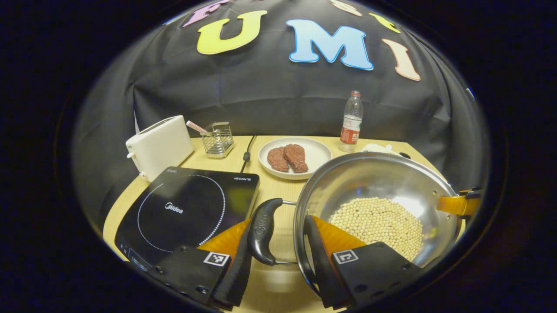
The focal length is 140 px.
[request] What's the spatial distance between the wooden table at (278, 182) and the steel pot at (374, 182)? Roughly is fine.
[reply] Around 0.22 metres.
[request] Can you measure the spot at (352, 215) to the black side handle at (263, 230)? Roughly is fine.
[reply] Around 0.15 metres.
[request] What's the distance to the steel pot at (374, 182) from the camera position? Roughly is fine.
[reply] Around 0.21 metres.
